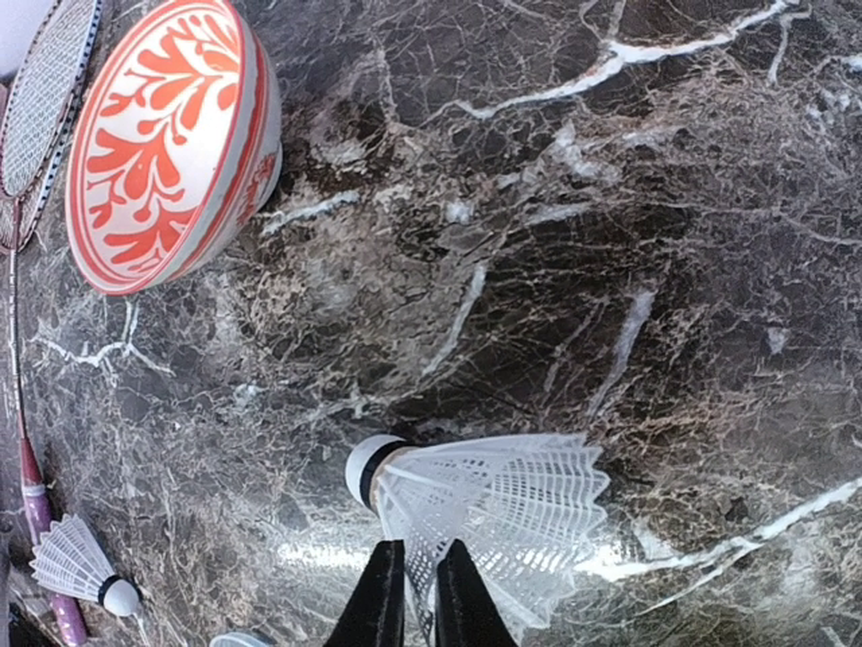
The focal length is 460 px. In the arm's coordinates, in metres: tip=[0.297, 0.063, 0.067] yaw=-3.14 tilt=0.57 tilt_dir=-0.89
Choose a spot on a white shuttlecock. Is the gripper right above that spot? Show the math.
White shuttlecock: at (70, 565)
Spot straight below the gripper: (480, 484)
Offset right in the image ≈ -0.267 m
Offset up in the image ≈ -0.113 m
Image right, in the arm's axes = (cos(yaw), sin(yaw)) = (cos(-3.14), sin(-3.14)) = (-1.000, -0.002)
Image up, in the arm's axes = (-sin(yaw), cos(yaw)) = (0.002, -1.000)
Move = offset right * image right + offset up * image up = -0.267 * (-1.000, -0.002) + (-0.113) * (0.002, -1.000) = (0.267, 0.114) m
Goal = tip + move = (0.297, 0.063) + (0.267, 0.114) = (0.564, 0.177) m
Length of the move = sqrt(0.267^2 + 0.114^2) = 0.290 m
Lined up (within 0.02 m)? 0.290 >= 0.02, so no
